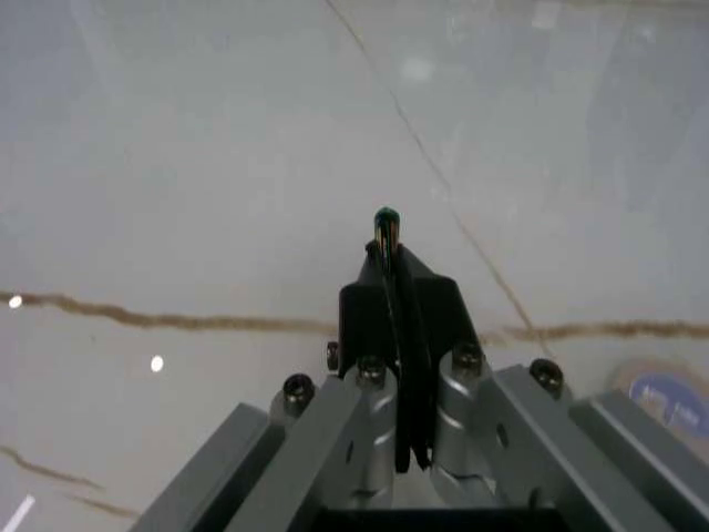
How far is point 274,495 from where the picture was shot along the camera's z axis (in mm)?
58

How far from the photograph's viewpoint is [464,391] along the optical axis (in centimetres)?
8.3

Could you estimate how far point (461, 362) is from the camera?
0.086 m

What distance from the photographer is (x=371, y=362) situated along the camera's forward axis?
0.288ft

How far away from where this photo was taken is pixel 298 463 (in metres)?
0.063

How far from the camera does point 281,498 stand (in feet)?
0.188
